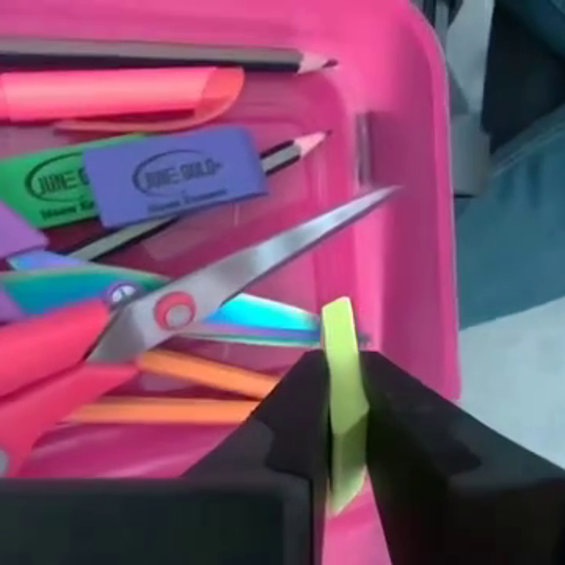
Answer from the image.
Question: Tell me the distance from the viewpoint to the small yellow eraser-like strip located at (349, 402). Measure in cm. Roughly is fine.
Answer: About 9 centimetres.

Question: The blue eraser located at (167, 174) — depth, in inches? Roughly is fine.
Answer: About 5 inches.

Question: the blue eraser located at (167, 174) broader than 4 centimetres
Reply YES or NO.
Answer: NO.

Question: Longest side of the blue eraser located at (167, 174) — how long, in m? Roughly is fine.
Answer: About 0.05 metres.

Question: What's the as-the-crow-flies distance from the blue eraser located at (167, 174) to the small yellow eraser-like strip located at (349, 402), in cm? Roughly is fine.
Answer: About 8 centimetres.

